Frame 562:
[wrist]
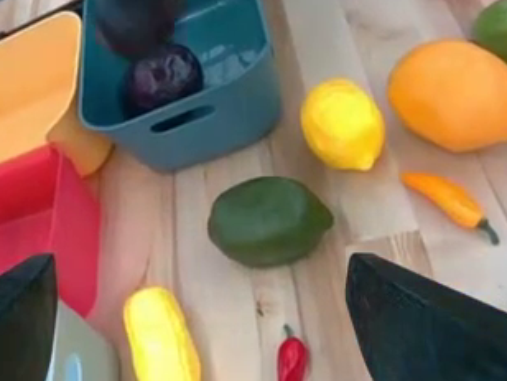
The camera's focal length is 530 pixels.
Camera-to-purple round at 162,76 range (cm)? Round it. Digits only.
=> 41
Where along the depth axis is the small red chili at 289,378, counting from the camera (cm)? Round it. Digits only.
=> 30
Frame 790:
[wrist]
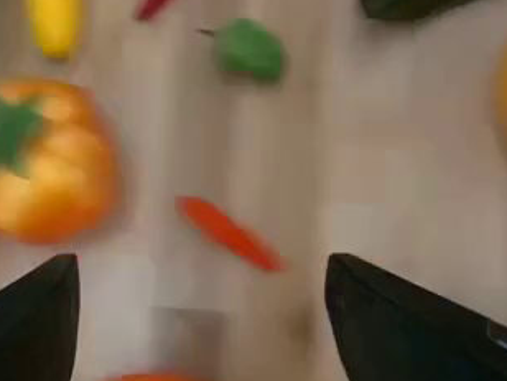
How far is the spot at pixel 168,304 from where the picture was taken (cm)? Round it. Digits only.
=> 26
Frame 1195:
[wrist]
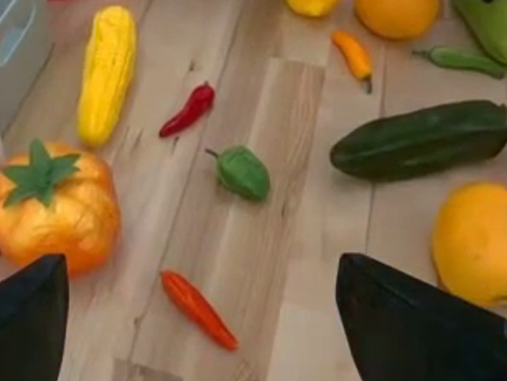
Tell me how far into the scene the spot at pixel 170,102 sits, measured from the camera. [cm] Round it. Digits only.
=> 40
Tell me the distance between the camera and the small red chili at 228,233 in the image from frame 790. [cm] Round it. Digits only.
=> 26
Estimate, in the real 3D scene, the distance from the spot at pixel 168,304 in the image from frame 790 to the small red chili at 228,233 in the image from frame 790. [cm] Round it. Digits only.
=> 5
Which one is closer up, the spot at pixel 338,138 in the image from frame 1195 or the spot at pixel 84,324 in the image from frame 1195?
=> spot at pixel 84,324 in the image from frame 1195
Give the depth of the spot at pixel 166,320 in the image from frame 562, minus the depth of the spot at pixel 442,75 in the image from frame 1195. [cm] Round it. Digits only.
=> -13
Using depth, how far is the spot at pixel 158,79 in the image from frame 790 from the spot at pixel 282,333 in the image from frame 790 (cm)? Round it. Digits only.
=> 15
